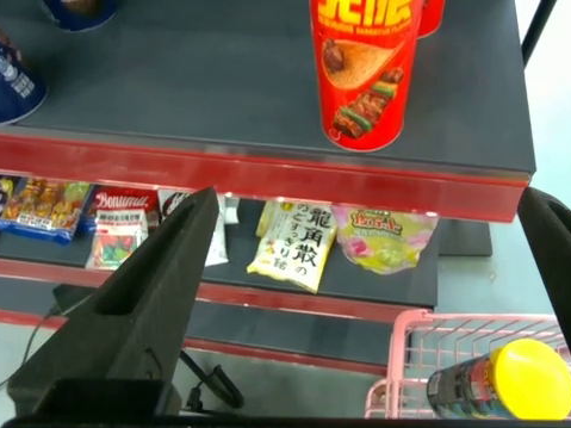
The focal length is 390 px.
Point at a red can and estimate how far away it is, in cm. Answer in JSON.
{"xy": [365, 30], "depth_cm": 19.6}
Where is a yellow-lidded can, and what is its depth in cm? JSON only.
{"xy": [513, 383], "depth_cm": 33.1}
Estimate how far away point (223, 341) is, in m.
1.05
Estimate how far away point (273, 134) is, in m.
0.31
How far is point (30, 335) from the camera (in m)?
1.20
